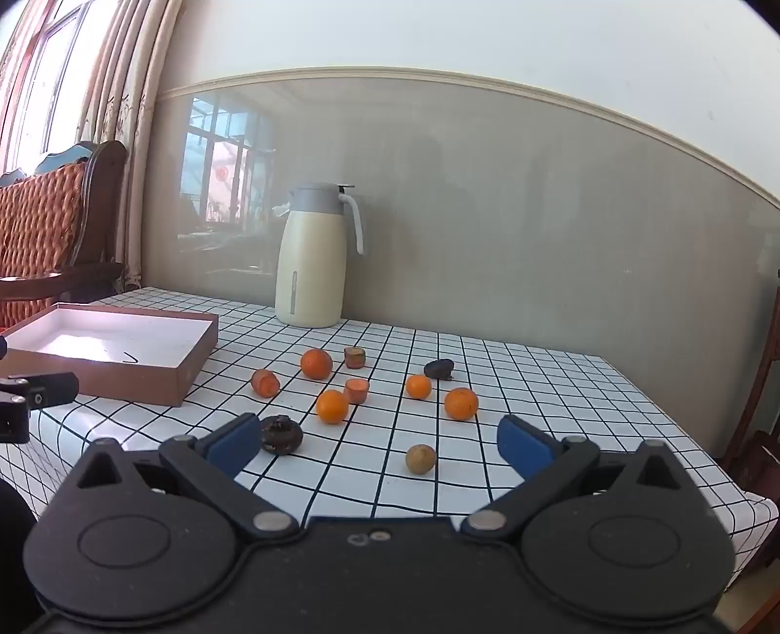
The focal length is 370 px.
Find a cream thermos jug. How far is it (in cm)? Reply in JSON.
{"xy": [315, 256], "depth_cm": 63.5}
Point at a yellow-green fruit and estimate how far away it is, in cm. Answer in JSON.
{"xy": [420, 459], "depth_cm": 29.0}
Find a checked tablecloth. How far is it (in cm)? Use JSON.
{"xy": [536, 371], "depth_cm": 58.9}
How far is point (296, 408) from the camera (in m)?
0.387
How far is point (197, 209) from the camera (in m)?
0.788
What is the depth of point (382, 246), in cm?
74.5
